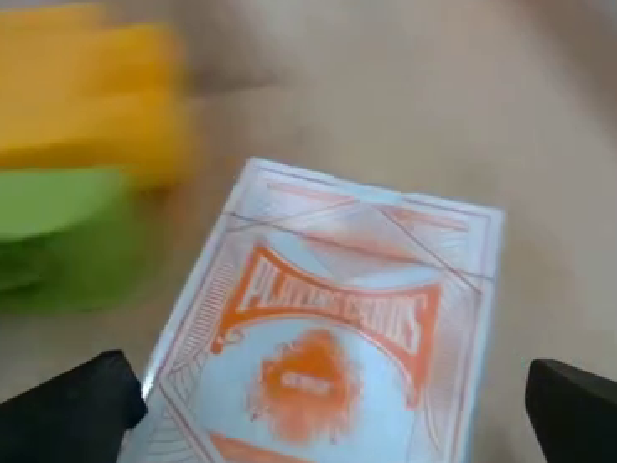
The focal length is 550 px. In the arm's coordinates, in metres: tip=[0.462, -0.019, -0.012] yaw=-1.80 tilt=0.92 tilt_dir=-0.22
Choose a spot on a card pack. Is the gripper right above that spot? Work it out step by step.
Card pack: at (314, 368)
Where the gripper would land: (333, 380)
Error right in the image ≈ -0.004 m
Error up in the image ≈ 0.003 m
Image right, in the arm's axes = (cos(yaw), sin(yaw)) = (cos(-1.80), sin(-1.80)) = (-0.227, -0.974)
Image up, in the arm's axes = (-sin(yaw), cos(yaw)) = (0.974, -0.227)
Move = error right · image right + error up · image up = -0.004 · (-0.227, -0.974) + 0.003 · (0.974, -0.227) = (0.004, 0.003) m
New position = tip + move = (0.462, -0.019) + (0.004, 0.003) = (0.466, -0.016) m
Length of the move = √(0.004² + 0.003²) = 0.005 m
Lined up (within 0.02 m)? 0.005 < 0.02, so yes
